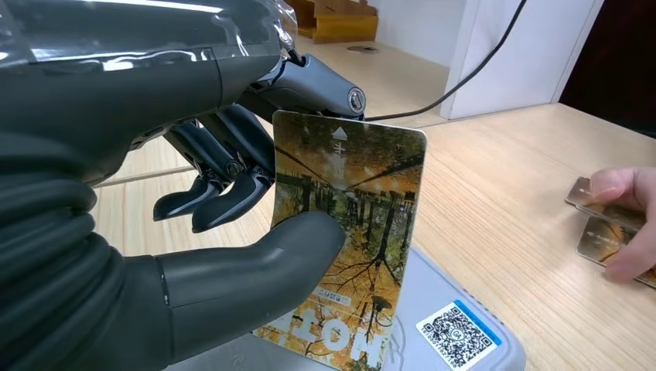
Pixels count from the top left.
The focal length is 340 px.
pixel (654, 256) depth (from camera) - 152mm
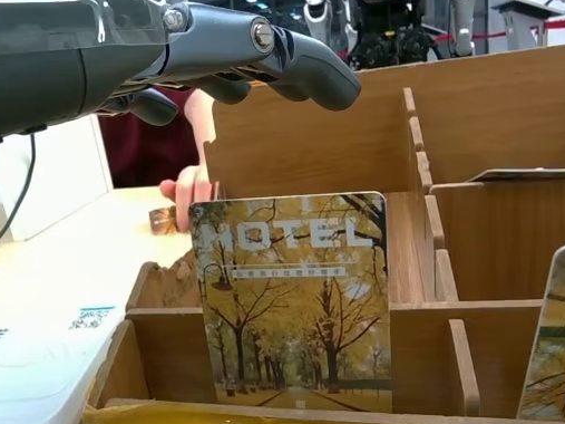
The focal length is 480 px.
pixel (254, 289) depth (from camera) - 130mm
